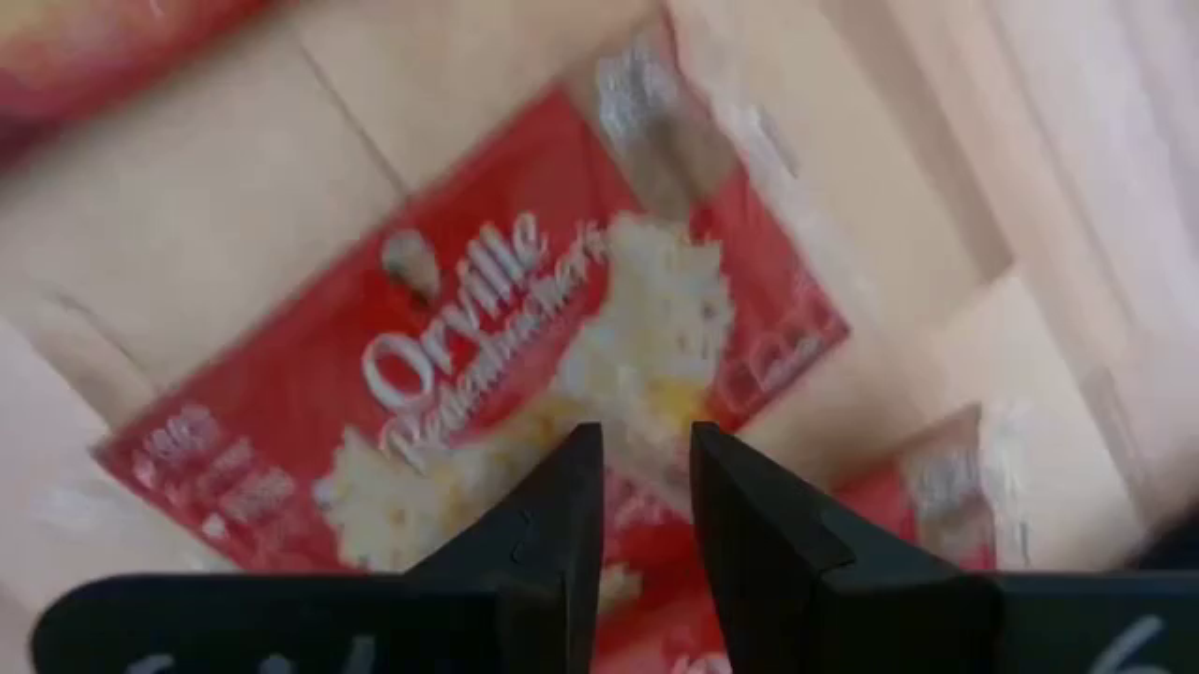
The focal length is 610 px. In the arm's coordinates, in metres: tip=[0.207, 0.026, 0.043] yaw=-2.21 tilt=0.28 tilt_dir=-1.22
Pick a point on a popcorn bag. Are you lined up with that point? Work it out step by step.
Popcorn bag: pixel (85, 47)
Where the gripper would land: (601, 381)
Gap right in the picture ≈ -0.111 m
Gap up in the picture ≈ 0.076 m
Picture right, in the arm's axes = (cos(yaw), sin(yaw)) = (cos(-2.21), sin(-2.21)) = (-0.597, -0.803)
Picture up, in the arm's axes = (-sin(yaw), cos(yaw)) = (0.803, -0.597)
Move = gap right × picture right + gap up × picture up = -0.111 × (-0.597, -0.803) + 0.076 × (0.803, -0.597) = (0.127, 0.044) m
Target = tip + move = (0.207, 0.026) + (0.127, 0.044) = (0.334, 0.070) m
Distance to move = √(0.127² + 0.044²) = 0.134 m
Lined up (within 0.02 m)? 0.134 ≥ 0.02, so no
